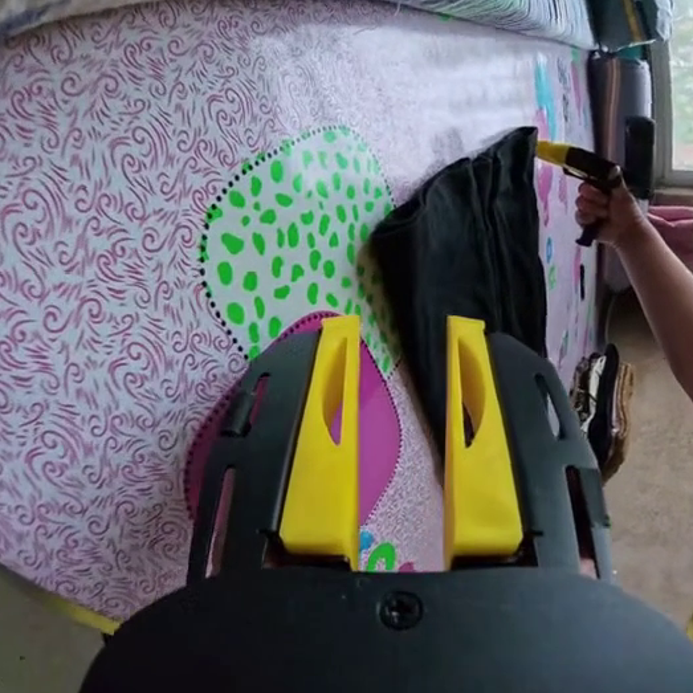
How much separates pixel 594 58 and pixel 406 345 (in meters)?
1.58

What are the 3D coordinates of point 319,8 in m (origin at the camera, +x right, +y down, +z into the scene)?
(-0.022, -0.172, 0.145)

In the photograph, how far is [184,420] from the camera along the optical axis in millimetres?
141

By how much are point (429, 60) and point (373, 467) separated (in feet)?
0.98

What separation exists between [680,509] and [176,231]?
66.83 inches

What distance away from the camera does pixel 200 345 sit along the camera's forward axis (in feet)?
0.47

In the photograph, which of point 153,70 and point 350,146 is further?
point 350,146

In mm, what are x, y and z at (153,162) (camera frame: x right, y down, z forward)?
(-70, -62, 113)

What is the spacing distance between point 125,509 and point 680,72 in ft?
8.92

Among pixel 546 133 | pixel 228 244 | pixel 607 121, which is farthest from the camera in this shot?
pixel 607 121

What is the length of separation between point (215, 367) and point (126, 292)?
4.7 cm

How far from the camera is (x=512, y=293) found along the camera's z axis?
1.315ft

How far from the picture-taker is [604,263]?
4.574 feet

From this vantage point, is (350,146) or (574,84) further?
(574,84)

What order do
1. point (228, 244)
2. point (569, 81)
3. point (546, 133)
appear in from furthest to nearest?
point (569, 81) > point (546, 133) > point (228, 244)

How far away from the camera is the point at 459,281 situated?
28.8 centimetres

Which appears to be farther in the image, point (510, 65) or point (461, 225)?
point (510, 65)

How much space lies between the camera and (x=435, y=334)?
0.879 ft

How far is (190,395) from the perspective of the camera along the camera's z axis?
142mm

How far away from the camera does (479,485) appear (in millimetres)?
71

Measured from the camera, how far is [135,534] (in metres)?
0.13

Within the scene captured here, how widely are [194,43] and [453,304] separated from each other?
0.25 m

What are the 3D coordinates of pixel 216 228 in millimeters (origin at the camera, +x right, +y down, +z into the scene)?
(-52, -45, 139)
